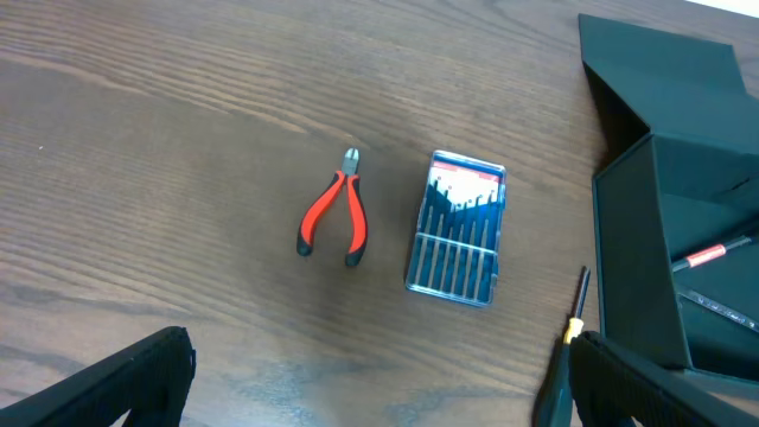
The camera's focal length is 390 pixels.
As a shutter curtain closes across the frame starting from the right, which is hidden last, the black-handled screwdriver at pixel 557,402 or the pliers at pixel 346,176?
The pliers.
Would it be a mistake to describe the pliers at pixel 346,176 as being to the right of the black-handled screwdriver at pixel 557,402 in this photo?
Yes.
